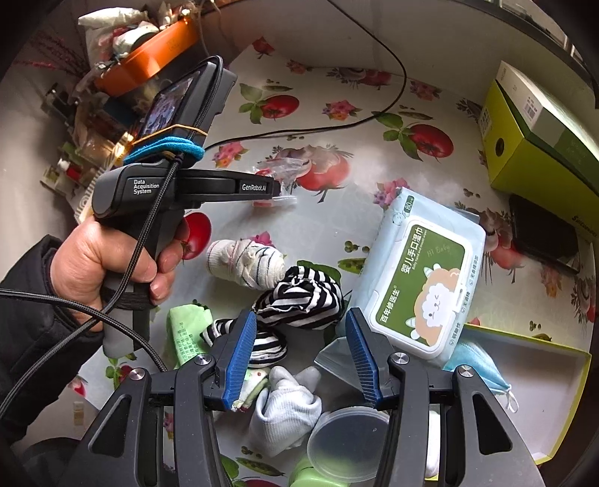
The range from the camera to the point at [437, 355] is 125 mm.
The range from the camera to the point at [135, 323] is 129 mm.
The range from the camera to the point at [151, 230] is 131 mm.
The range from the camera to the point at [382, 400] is 64 mm.
